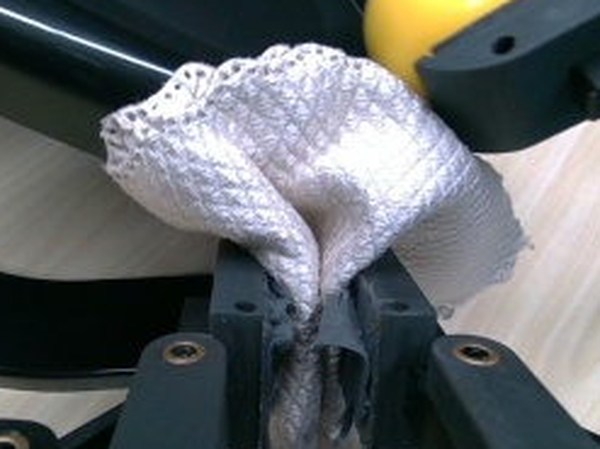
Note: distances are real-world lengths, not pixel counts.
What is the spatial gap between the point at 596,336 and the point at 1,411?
22.7 centimetres

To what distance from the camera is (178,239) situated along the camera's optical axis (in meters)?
0.22

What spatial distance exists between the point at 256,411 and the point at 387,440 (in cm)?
2.0

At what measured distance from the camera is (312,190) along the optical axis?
0.09m

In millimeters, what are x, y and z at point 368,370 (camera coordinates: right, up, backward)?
(10, -21, -77)

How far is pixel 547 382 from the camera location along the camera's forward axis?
204 millimetres

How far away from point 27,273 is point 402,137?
7.06 inches

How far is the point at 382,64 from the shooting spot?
0.08m

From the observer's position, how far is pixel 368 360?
7.7cm

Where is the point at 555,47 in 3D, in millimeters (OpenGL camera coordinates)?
(34, 24, -74)

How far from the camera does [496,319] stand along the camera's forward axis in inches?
8.60

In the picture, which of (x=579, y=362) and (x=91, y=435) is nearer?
(x=91, y=435)

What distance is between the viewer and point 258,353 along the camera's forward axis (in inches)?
2.85

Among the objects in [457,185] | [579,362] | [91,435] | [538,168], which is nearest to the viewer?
[91,435]

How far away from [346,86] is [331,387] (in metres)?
0.05

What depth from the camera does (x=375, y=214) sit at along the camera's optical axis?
8.2 cm

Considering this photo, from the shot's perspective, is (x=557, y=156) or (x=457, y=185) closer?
(x=457, y=185)

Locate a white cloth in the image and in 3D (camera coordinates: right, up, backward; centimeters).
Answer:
(321, 161), at (0.3, 1.0, -8.2)
